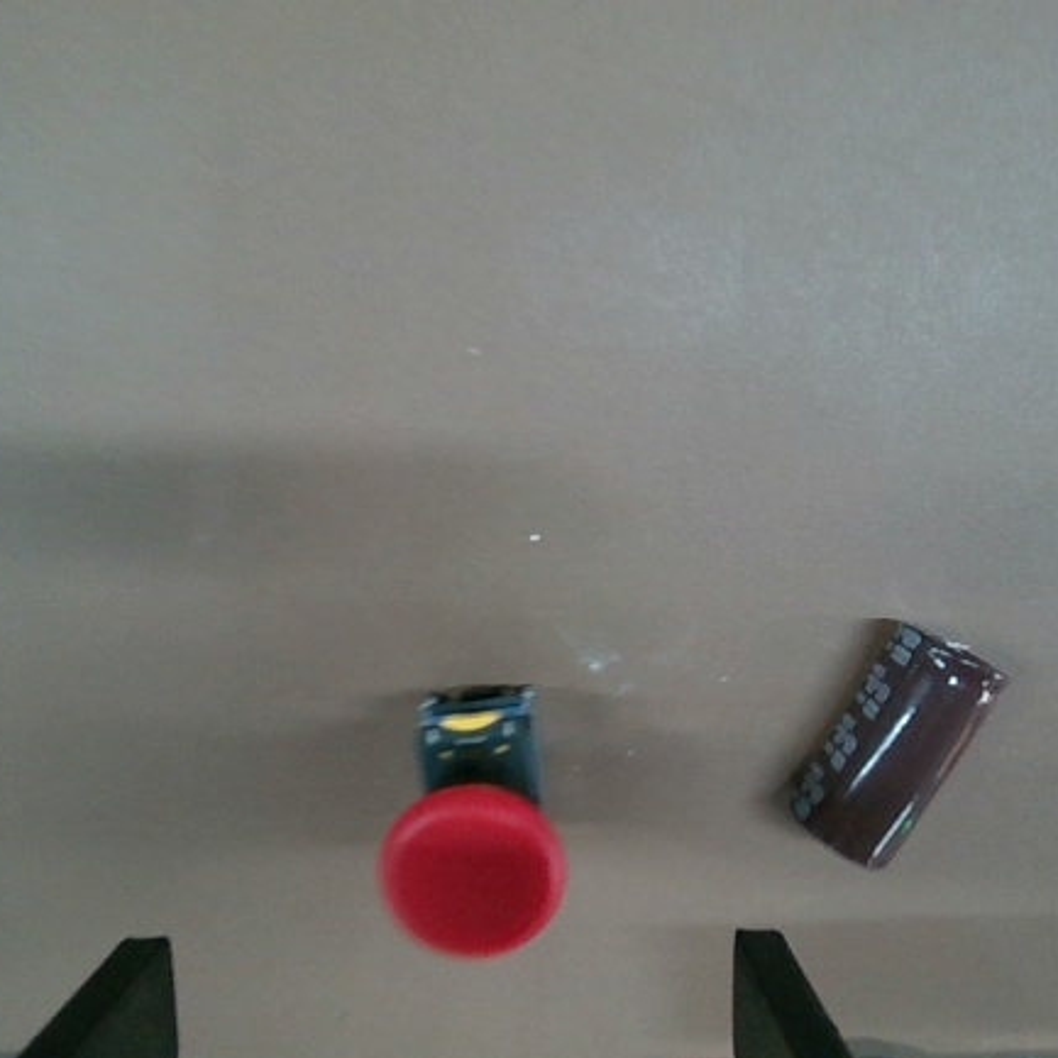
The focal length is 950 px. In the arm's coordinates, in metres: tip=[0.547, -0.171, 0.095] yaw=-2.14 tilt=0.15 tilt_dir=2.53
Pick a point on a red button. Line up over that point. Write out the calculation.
Red button: pixel (475, 856)
Spot straight below the gripper: (469, 856)
Error right in the picture ~ 0.001 m
Error up in the picture ~ 0.001 m
Picture right, in the arm's axes = (cos(yaw), sin(yaw)) = (cos(-2.14), sin(-2.14)) = (-0.539, -0.842)
Picture up, in the arm's axes = (-sin(yaw), cos(yaw)) = (0.842, -0.539)
Move = error right * picture right + error up * picture up = 0.001 * (-0.539, -0.842) + 0.001 * (0.842, -0.539) = (0.000, -0.001) m
New position = tip + move = (0.547, -0.171) + (0.000, -0.001) = (0.547, -0.172) m
Length of the move = sqrt(0.000**2 + (-0.001)**2) = 0.001 m
Lined up already (within 0.02 m)? 0.001 < 0.02, so yes
